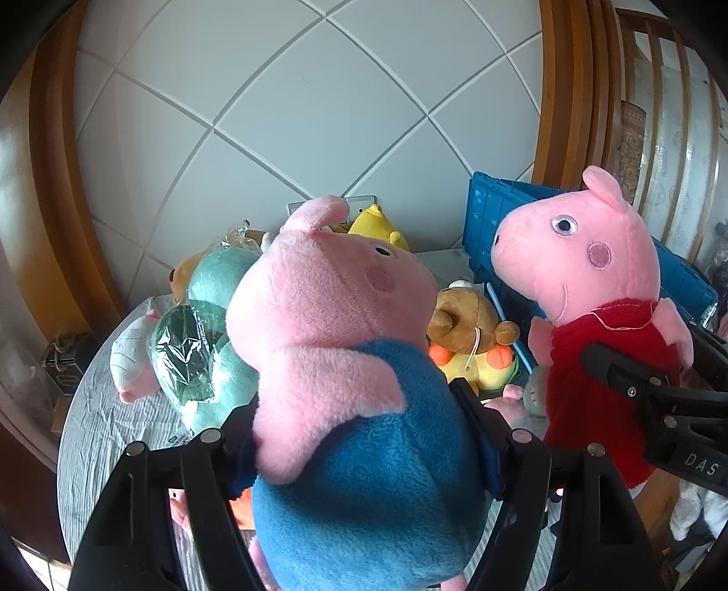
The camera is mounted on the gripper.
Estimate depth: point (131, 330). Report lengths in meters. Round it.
Its depth is about 0.40 m.

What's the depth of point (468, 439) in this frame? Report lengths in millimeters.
Looks like 80 mm.

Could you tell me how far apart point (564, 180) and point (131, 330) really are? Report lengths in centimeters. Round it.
The distance is about 135 cm.

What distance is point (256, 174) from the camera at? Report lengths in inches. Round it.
25 in.

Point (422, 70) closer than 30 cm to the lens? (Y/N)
N.

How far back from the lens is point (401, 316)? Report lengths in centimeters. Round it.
The depth is 11 cm.

